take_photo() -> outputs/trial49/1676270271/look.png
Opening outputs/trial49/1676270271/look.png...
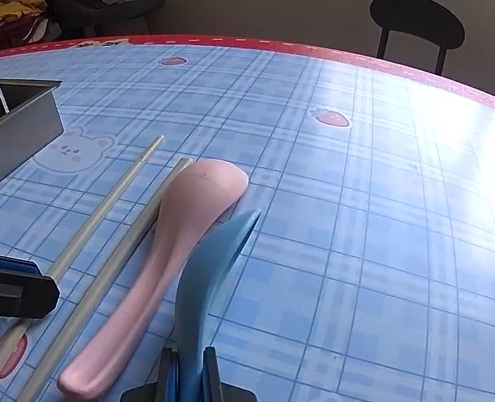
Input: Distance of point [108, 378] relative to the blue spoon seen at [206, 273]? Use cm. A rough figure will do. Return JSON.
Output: {"value_cm": 5}
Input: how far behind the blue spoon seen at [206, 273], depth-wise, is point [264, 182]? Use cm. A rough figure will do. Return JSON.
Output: {"value_cm": 9}
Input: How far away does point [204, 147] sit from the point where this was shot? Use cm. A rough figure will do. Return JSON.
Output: {"value_cm": 23}
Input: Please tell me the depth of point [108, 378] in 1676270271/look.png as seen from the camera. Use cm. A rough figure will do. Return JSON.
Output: {"value_cm": 11}
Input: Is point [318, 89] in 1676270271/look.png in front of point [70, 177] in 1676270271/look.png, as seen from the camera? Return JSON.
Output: {"value": false}
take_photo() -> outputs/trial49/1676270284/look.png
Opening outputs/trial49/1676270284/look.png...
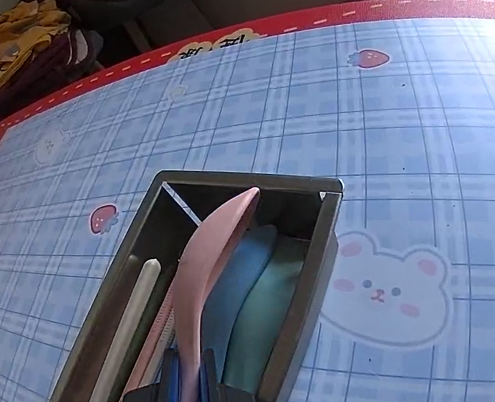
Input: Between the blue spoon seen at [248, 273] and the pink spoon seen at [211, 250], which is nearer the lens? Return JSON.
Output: {"value": "pink spoon"}
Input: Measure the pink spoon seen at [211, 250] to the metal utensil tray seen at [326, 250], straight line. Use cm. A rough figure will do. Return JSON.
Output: {"value_cm": 4}
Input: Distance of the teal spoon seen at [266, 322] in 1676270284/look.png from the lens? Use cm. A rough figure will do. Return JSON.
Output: {"value_cm": 14}
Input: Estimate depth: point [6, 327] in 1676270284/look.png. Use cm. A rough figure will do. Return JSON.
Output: {"value_cm": 22}
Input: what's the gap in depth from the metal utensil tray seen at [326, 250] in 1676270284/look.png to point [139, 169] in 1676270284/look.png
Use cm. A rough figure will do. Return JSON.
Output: {"value_cm": 13}
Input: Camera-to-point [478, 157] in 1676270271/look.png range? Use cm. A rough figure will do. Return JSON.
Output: {"value_cm": 24}
